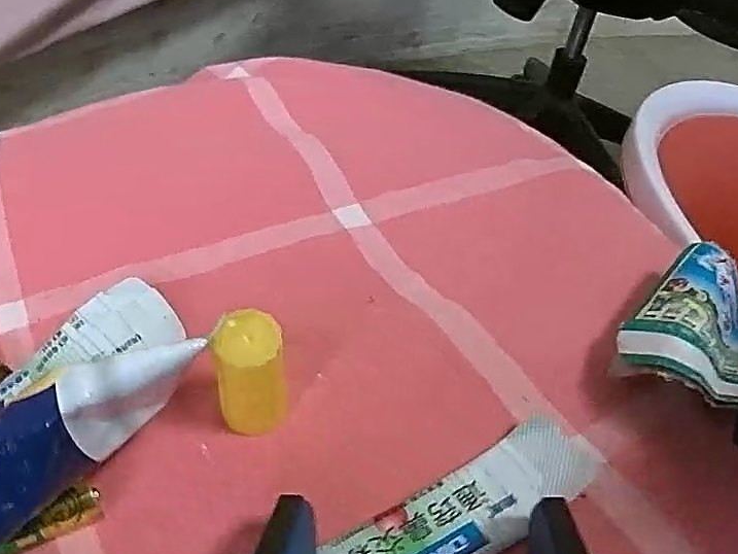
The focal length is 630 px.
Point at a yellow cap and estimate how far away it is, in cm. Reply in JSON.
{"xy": [251, 373], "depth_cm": 12.4}
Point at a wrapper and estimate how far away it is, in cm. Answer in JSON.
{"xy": [712, 332], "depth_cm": 14.4}
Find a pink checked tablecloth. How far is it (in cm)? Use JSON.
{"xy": [167, 177], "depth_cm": 18.0}
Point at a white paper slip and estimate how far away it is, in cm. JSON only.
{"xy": [105, 332], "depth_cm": 13.8}
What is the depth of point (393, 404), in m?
0.14
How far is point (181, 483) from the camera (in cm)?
12.4
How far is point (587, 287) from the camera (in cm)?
17.7
